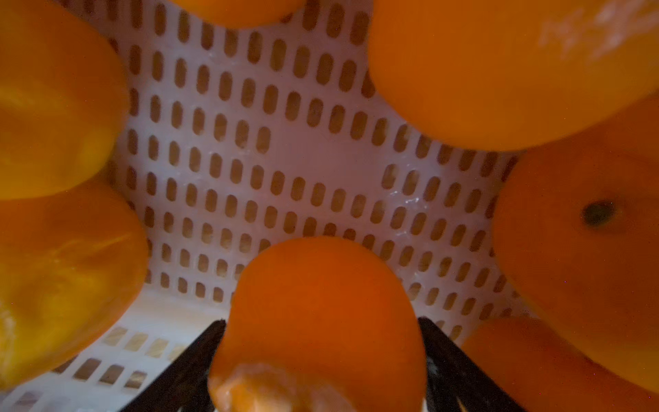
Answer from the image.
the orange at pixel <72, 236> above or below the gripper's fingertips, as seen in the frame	above
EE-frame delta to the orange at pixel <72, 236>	0.088 m left / 0.042 m up / 0.003 m forward
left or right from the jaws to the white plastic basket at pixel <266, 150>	left
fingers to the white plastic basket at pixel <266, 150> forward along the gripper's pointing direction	0.037 m
